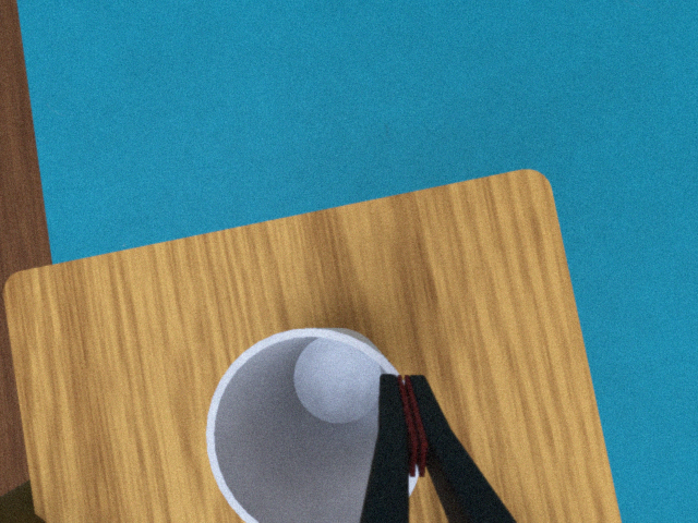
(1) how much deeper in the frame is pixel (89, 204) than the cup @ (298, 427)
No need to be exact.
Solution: 0.04 m
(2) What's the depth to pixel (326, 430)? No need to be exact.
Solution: 0.19 m
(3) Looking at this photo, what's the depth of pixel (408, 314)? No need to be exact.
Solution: 0.20 m
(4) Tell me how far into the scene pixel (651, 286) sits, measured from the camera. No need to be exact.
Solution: 0.19 m
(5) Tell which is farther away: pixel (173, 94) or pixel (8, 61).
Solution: pixel (8, 61)
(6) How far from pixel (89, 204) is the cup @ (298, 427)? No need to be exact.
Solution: 0.19 m
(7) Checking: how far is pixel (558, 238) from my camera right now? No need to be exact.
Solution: 0.20 m
